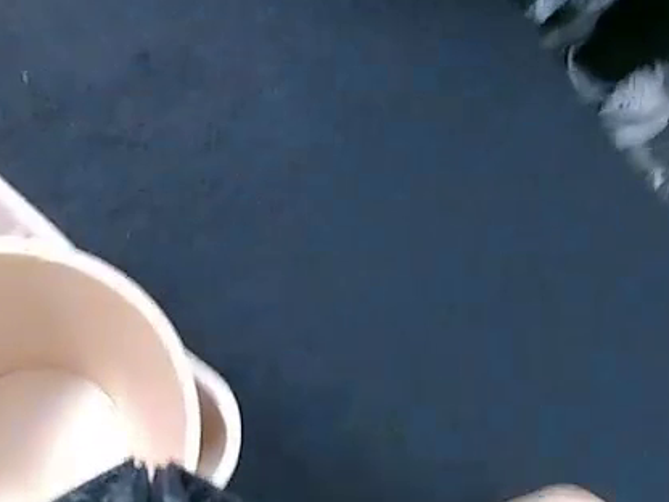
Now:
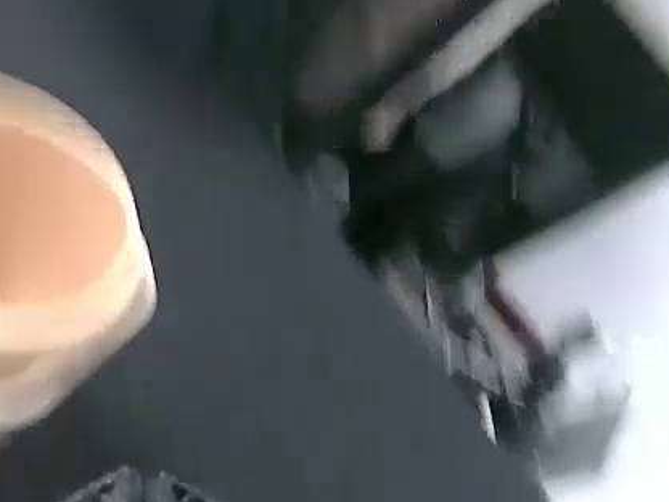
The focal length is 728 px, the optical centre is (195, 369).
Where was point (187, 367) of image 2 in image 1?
[353, 363]
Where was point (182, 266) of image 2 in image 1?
[356, 231]
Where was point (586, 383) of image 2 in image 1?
out of view
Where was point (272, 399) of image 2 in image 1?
[460, 395]
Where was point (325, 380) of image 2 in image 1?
[536, 363]
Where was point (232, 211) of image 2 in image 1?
[430, 142]
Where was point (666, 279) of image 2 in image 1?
out of view
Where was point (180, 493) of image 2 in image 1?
on the gripper
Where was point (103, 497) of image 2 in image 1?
on the gripper
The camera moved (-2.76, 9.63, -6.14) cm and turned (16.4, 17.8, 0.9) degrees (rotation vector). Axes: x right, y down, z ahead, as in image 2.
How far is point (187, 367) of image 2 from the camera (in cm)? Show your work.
Same point in image 1: (353, 363)
Lens distortion: small
With the camera's turn undone = (353, 363) rotated by (-16.4, -17.8, -0.9) degrees = (126, 576)
Parallax in y = 576 - 367 = 209 px
Pixels from centre = 576 - 369 = 207 px
Depth = (focal length * move down - pixels from centre * move ahead) / parallax = (728 * 9.63 - 207 * (-6.14)) / 209 = (7010.64 - (-1270.98)) / 209 = 8281.62 / 209 = 39.6 cm
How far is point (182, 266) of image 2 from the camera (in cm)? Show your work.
Same point in image 1: (356, 231)
Lens distortion: small
With the camera's turn undone = (356, 231) rotated by (-16.4, -17.8, -0.9) degrees = (125, 443)
Parallax in y = 443 - 266 = 177 px
Pixels from centre = 443 - 369 = 74 px
Depth = (focal length * move down - pixels from centre * move ahead) / parallax = (728 * 9.63 - 74 * (-6.14)) / 177 = (7010.64 - (-454.36)) / 177 = 7465 / 177 = 42.2 cm
